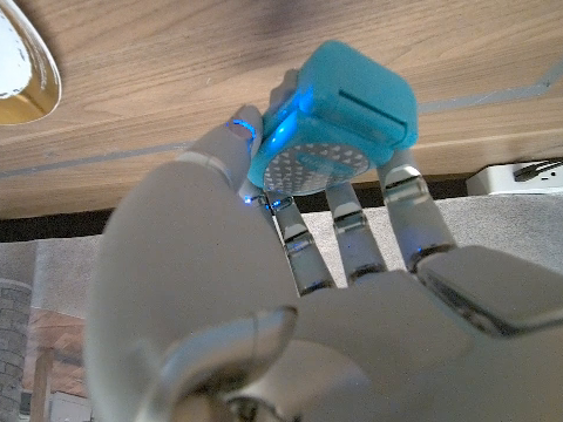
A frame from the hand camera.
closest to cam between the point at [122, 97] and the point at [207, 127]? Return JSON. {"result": "point at [122, 97]"}
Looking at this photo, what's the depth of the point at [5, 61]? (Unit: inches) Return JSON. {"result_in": 7.8}
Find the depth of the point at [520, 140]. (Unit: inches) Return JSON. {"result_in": 16.3}
